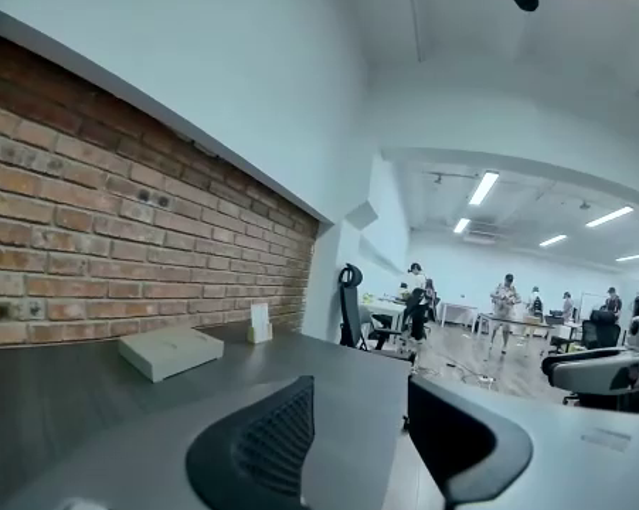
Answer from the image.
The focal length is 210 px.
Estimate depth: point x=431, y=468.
2.3 in

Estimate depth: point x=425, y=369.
88.6 in

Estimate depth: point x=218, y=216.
33.9 in

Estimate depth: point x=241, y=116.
28.1 in

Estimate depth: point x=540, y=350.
113.8 in

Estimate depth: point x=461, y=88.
50.7 in

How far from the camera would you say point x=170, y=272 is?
27.6 in

